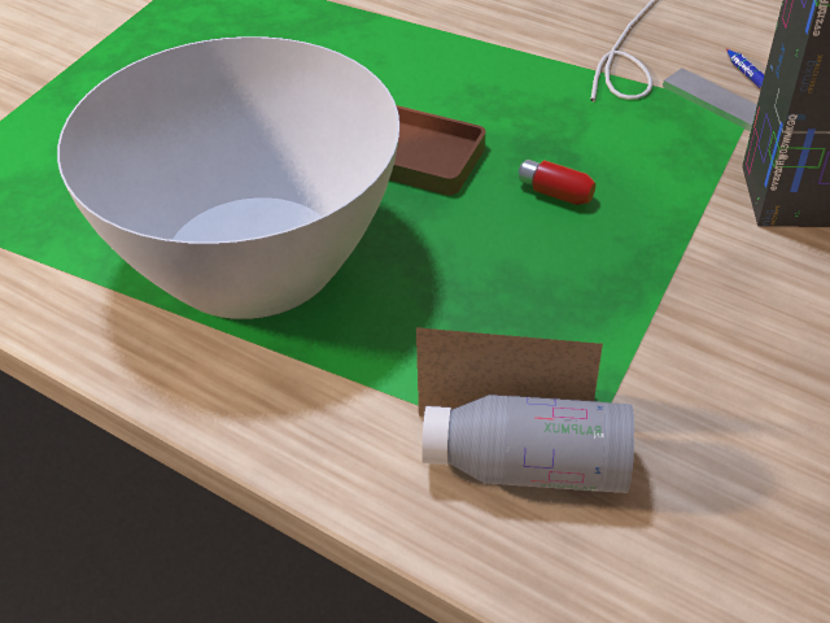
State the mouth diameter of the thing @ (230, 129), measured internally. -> 19.3 centimeters.
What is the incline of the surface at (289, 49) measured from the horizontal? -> 82°.
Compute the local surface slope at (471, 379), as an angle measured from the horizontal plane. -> 90°.
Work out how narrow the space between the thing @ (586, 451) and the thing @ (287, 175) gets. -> 10.4 centimeters.
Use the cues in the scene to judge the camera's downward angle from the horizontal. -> 46°.
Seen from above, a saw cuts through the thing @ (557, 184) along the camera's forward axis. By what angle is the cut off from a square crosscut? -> 29°.
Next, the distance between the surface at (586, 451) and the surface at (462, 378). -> 8.1 centimeters.
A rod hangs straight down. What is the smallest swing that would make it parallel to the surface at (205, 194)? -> 32°.
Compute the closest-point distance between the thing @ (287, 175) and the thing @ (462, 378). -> 7.5 centimeters.
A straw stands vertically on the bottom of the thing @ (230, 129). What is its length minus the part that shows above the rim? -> 9.9 centimeters.
